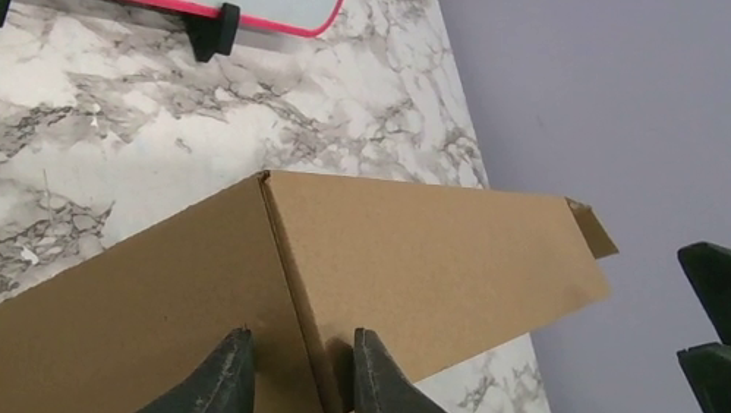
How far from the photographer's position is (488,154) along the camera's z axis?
34.38 inches

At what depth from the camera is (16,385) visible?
20.1 centimetres

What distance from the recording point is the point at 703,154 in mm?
747

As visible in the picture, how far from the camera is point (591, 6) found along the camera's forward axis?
0.804 meters

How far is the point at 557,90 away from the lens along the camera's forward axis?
0.826 meters

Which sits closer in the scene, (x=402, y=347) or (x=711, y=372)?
(x=402, y=347)

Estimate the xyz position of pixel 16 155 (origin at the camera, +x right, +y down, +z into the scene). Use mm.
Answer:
(-162, -24, 289)

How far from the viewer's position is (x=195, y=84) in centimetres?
41.0

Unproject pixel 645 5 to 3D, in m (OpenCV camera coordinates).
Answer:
(0.323, -0.232, 0.773)

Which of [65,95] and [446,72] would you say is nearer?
[65,95]

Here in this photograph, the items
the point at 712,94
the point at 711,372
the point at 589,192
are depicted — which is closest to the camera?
the point at 711,372

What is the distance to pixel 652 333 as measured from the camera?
0.779 m

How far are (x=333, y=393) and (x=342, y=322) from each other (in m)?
0.018

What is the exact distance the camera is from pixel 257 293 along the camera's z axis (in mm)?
150

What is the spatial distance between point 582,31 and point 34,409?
0.770 meters

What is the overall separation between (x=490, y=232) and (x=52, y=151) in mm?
213

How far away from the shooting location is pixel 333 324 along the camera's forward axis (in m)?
0.146

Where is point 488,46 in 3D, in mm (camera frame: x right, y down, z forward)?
(161, -210, 869)

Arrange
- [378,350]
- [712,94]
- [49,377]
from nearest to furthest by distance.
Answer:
[378,350]
[49,377]
[712,94]

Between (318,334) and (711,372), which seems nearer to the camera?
(318,334)

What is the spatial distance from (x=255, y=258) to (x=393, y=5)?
625 millimetres

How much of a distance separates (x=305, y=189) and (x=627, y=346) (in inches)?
29.07

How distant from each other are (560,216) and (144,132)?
0.233m
